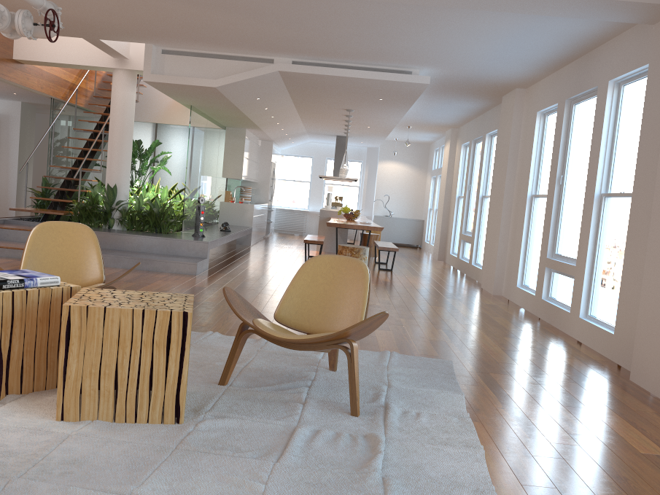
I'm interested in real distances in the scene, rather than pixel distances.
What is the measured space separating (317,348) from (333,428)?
1.51 ft

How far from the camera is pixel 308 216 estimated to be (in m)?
17.7

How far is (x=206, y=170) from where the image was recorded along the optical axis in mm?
11151

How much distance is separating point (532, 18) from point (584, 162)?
166cm

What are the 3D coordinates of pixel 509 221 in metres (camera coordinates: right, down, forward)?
(2.35, -0.34, 8.53)

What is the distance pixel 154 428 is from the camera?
9.27 feet

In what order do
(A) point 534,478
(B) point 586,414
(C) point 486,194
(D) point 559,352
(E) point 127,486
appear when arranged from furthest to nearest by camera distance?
1. (C) point 486,194
2. (D) point 559,352
3. (B) point 586,414
4. (A) point 534,478
5. (E) point 127,486

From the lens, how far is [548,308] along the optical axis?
6.76m

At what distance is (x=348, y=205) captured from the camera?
17800mm

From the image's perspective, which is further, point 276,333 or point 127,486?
point 276,333

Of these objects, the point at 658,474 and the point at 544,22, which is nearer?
the point at 658,474

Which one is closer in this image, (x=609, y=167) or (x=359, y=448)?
(x=359, y=448)

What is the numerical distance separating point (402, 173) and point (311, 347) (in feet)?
46.2

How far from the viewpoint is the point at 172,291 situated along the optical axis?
21.2 feet

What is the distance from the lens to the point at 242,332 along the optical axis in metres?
3.53

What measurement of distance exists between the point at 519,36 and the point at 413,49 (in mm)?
1234

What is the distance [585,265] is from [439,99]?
463 centimetres

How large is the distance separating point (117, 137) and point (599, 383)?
698cm

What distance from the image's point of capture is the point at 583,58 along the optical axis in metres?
6.45

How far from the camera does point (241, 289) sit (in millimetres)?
7060

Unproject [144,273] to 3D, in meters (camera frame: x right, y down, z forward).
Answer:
(-2.17, 0.31, 7.53)

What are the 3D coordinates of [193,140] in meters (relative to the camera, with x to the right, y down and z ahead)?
(-2.11, -1.66, 9.95)

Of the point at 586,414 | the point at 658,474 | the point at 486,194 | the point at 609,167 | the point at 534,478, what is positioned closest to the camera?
the point at 534,478
